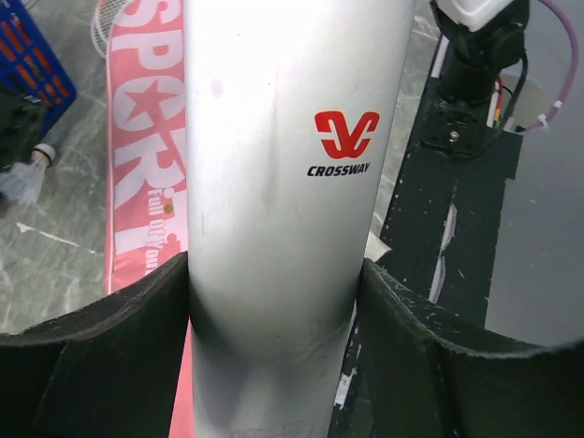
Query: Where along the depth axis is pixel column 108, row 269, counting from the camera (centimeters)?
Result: 40.3 cm or so.
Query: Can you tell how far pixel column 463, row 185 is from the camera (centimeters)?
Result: The depth is 41.5 cm.
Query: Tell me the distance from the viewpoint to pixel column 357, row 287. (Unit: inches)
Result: Its depth is about 5.3 in.
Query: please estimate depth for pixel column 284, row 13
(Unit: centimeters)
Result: About 8.0 cm.
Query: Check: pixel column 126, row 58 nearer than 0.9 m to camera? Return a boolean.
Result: true
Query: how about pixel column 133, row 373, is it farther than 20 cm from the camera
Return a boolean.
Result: false
